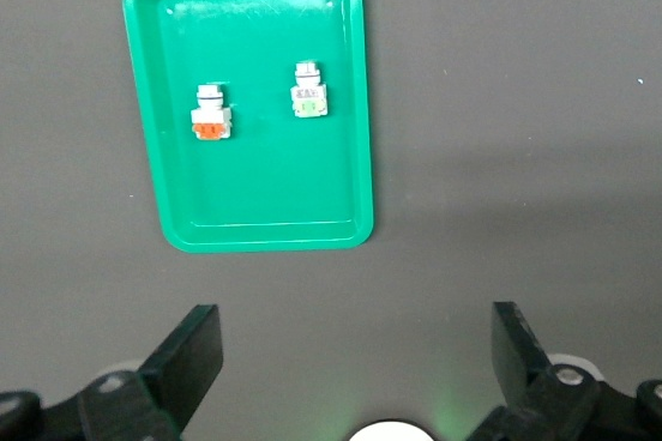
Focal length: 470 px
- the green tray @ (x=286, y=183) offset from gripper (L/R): 118 millimeters left
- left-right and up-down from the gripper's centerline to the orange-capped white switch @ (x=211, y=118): 195 millimeters left, 76 millimeters up
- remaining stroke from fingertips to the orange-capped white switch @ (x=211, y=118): 384 millimeters
